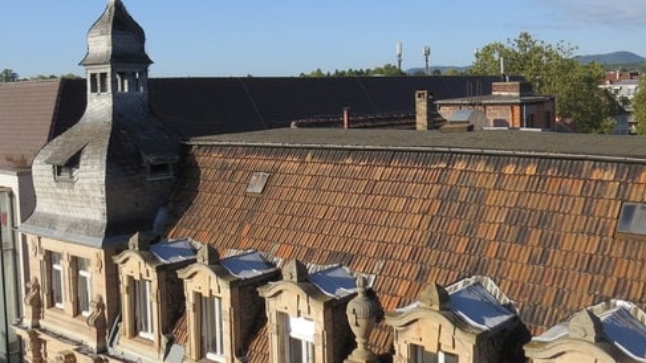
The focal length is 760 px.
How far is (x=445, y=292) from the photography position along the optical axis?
1297 centimetres

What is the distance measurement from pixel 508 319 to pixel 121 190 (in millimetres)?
11326

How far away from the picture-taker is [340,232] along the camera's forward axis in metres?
16.9

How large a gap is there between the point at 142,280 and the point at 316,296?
20.1ft

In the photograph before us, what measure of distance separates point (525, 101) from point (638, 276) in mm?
35774

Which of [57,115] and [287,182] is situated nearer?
[287,182]

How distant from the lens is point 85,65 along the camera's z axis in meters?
22.6

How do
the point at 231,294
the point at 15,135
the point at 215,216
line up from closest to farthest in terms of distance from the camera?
the point at 231,294
the point at 215,216
the point at 15,135

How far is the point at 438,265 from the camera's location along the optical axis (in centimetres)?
1490

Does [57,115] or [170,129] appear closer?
[170,129]

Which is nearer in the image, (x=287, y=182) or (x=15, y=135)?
(x=287, y=182)

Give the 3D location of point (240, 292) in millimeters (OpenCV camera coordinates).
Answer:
(-1776, 2380, 16491)

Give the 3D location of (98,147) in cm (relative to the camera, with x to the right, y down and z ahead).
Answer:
(-614, -92, 2063)

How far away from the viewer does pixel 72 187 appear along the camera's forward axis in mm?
20919

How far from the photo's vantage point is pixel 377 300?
1520 cm

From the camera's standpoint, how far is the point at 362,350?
14373mm

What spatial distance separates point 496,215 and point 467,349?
331 centimetres

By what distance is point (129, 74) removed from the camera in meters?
22.6

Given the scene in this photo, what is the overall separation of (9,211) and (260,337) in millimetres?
14684

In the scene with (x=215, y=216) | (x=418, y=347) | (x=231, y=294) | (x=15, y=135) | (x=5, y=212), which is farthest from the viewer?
(x=15, y=135)

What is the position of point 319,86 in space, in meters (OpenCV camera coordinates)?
(-0.28, -6.59, 52.64)

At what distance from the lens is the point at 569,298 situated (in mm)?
13086

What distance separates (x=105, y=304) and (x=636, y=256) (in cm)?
1304
